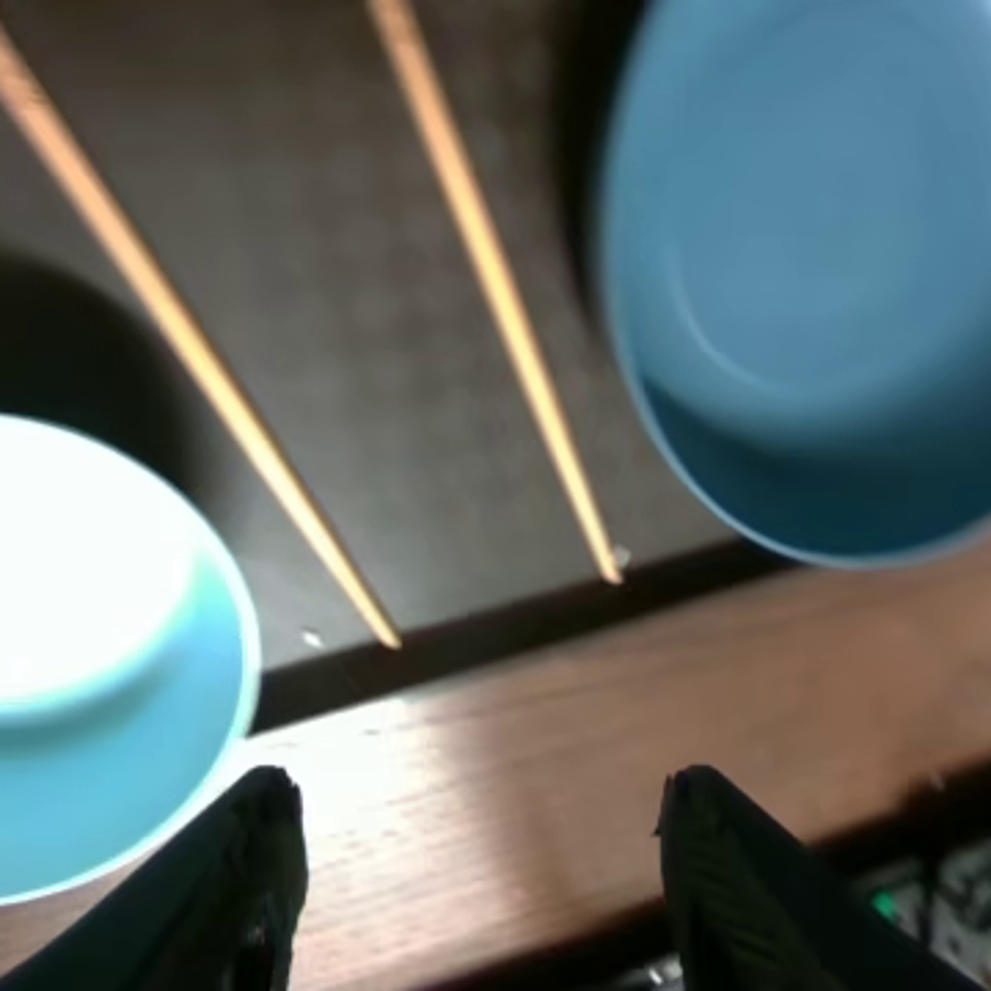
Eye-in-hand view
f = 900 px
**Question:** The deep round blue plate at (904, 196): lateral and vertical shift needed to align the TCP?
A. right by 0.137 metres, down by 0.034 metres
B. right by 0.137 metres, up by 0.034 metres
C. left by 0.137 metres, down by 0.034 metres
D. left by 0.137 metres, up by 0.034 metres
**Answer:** B.

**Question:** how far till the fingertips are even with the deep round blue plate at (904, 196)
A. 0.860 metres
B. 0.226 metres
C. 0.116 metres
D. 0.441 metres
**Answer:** B.

